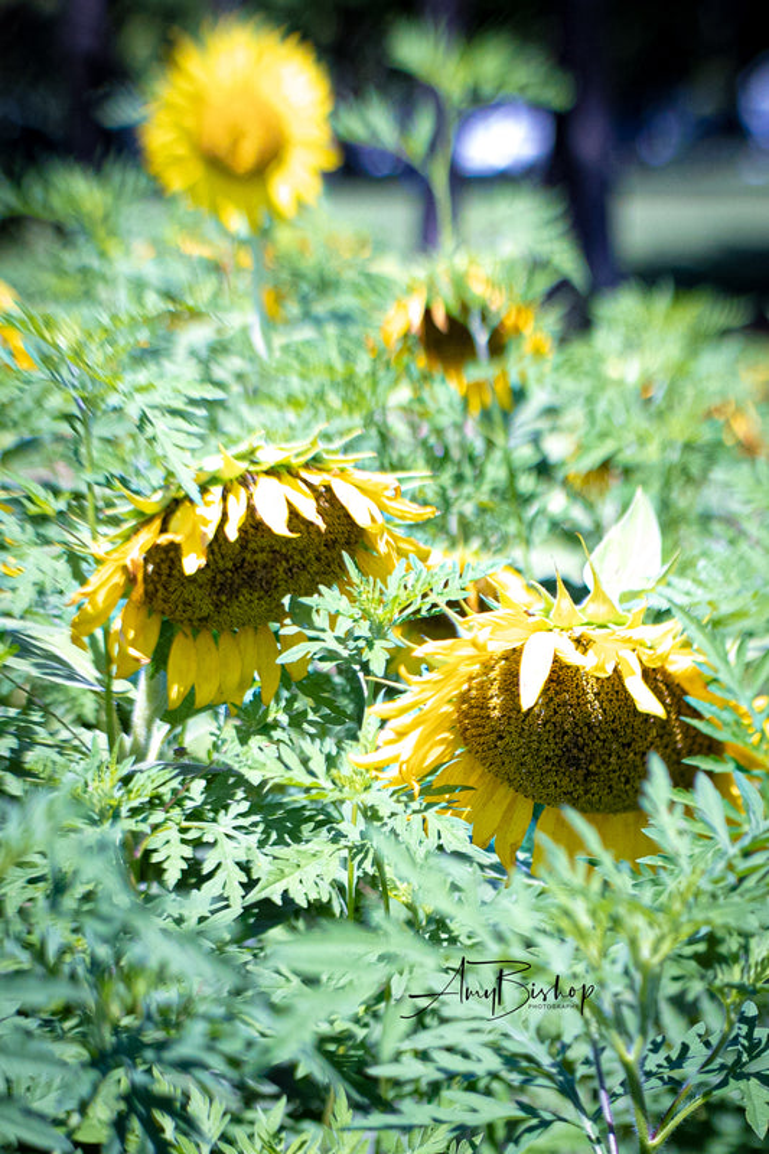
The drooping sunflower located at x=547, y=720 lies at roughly 66 centimeters from the camera.
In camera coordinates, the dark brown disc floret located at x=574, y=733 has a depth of 65 centimeters.
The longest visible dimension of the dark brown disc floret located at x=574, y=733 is 13 centimeters.
